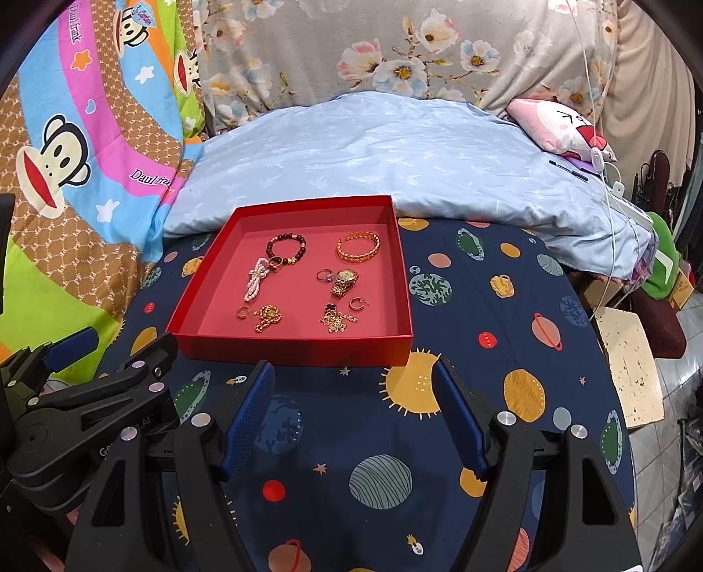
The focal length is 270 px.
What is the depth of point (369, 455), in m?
0.194
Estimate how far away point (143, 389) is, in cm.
8.2
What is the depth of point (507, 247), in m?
0.358
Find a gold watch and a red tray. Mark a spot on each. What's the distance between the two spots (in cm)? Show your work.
Gold watch: at (345, 282), depth: about 30.6 cm
Red tray: at (290, 350), depth: about 22.9 cm
Difference in the image plane: about 7.7 cm
Depth difference = 30.6 - 22.9 = 7.7 cm
Total distance = sqrt(difference in the image plane^2 + depth difference^2) = sqrt(7.7^2 + 7.7^2) = 10.9 cm
